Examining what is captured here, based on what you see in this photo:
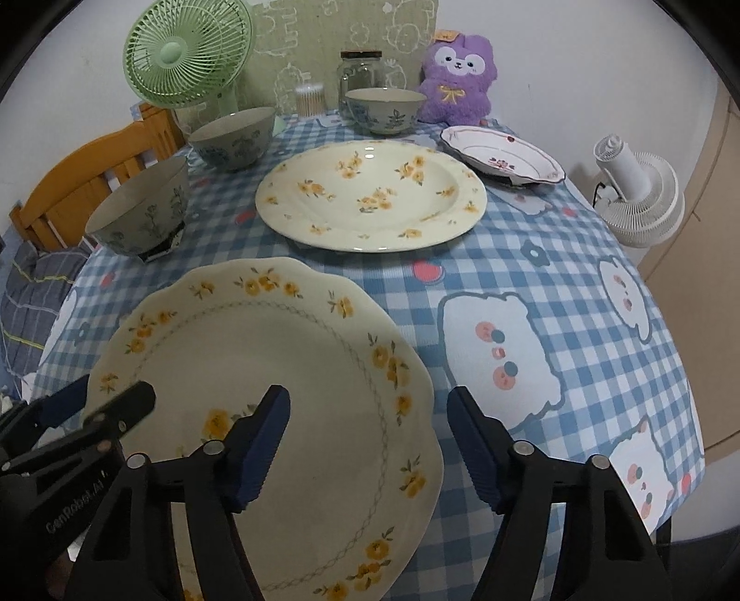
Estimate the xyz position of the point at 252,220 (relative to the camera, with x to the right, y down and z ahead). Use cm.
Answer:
(-11.3, -9.4, 25.0)

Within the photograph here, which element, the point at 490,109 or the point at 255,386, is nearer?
the point at 255,386

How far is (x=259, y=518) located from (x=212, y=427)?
0.058m

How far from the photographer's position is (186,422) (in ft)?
0.443

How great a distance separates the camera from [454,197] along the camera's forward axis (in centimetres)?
22.1

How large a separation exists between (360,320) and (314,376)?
39mm

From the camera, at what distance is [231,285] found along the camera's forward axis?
168mm

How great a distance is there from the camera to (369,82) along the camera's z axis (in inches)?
14.36

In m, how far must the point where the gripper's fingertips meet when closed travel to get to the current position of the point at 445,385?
0.053

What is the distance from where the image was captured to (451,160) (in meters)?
0.258

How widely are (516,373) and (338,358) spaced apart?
112 mm

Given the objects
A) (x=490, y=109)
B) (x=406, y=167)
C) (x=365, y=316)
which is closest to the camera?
(x=365, y=316)

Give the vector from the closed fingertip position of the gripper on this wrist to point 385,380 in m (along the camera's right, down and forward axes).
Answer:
(0.008, -0.006, 0.006)

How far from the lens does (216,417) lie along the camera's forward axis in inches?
5.49

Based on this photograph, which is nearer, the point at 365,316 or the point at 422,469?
the point at 422,469

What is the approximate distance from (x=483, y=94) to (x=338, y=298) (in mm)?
485

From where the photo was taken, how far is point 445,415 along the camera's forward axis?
14.9 cm

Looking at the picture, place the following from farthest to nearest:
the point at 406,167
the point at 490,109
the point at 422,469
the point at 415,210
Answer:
the point at 490,109 > the point at 406,167 > the point at 415,210 > the point at 422,469

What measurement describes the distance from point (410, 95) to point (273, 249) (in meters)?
0.360

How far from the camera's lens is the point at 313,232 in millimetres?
185

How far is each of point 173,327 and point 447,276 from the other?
19.8 cm

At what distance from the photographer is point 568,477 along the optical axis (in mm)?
57

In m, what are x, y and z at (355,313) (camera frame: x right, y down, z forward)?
(-0.006, -0.002, 0.151)

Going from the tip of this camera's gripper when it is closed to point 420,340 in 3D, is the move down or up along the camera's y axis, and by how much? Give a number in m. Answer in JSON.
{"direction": "up", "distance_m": 0.022}

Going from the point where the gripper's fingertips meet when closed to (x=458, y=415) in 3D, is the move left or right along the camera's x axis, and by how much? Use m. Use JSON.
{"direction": "right", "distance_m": 0.032}

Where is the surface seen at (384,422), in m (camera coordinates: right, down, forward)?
(0.008, 0.050, 0.128)

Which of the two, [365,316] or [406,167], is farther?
[406,167]
